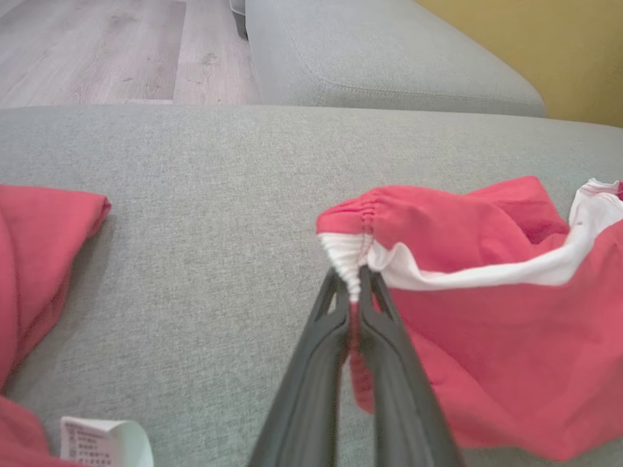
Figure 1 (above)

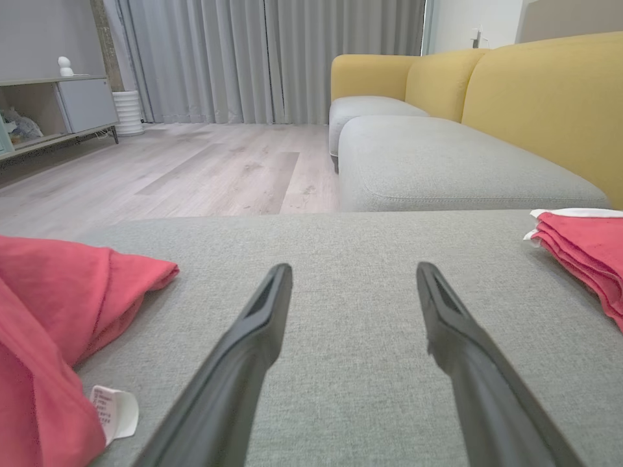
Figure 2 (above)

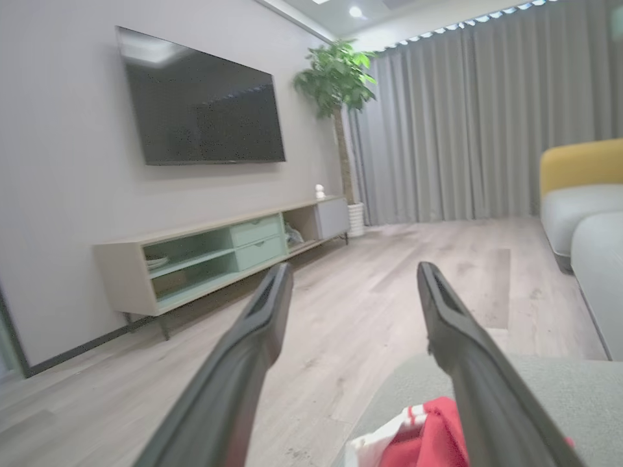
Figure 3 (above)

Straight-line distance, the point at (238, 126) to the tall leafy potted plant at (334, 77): 119.1 centimeters.
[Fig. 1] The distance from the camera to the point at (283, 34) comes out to 66.3 centimeters.
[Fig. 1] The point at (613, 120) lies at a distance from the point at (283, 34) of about 74.2 centimeters.
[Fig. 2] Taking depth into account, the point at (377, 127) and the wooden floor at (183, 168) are 132.0 centimeters apart.
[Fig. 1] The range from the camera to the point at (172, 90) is 113.6 centimeters.
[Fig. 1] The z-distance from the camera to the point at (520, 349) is 13.5 centimeters.
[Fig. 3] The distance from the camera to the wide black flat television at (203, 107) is 216.0 centimeters.
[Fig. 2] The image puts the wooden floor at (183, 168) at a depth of 202.2 centimeters.
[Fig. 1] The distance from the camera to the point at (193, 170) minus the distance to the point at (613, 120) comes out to -37.2 centimeters.
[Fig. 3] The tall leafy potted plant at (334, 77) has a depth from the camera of 302.2 centimeters.
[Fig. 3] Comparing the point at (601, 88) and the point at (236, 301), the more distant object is the point at (601, 88).
